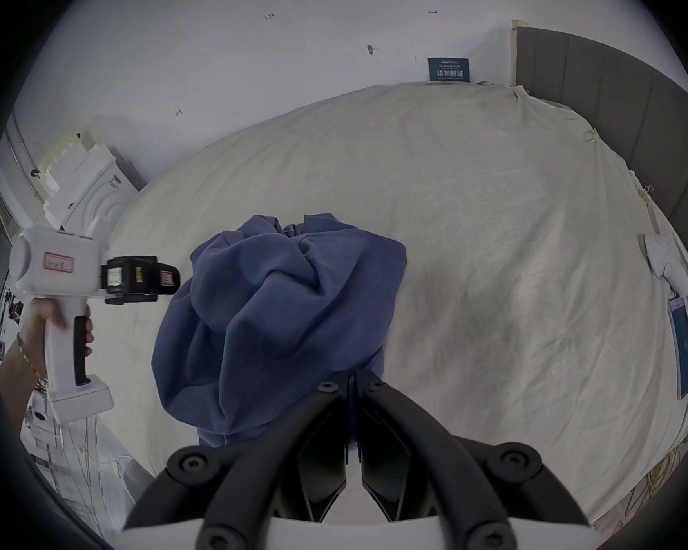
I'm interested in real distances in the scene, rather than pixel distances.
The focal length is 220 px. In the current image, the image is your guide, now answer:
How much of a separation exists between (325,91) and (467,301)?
98.8cm

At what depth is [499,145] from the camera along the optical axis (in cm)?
27.4

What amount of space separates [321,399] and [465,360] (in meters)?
0.136

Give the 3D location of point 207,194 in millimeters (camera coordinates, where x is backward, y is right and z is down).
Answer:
(-447, -327, -191)

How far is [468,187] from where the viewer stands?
0.808 feet

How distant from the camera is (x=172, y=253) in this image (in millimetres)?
360

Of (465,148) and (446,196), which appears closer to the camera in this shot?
(446,196)

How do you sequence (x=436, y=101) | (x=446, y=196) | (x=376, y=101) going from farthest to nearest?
(x=376, y=101)
(x=436, y=101)
(x=446, y=196)

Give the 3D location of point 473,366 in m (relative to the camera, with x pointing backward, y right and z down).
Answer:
(-0.152, 0.105, 0.076)

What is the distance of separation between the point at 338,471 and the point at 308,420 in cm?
4.6

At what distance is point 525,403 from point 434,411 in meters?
0.081

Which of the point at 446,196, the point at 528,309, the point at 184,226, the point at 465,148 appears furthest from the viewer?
the point at 184,226

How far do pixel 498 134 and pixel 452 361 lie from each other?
40.8cm

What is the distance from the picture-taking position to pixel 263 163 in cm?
44.2

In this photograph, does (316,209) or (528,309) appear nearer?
(528,309)

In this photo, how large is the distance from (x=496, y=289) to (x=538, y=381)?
9.5cm

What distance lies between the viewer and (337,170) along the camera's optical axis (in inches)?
13.26

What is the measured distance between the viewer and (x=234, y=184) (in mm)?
425

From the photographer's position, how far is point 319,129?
1.564 ft

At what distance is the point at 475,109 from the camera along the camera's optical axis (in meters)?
0.366

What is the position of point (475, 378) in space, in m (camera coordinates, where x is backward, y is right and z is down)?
(-0.147, 0.106, 0.084)

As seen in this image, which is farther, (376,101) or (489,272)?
(376,101)

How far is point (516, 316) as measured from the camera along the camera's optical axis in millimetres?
158
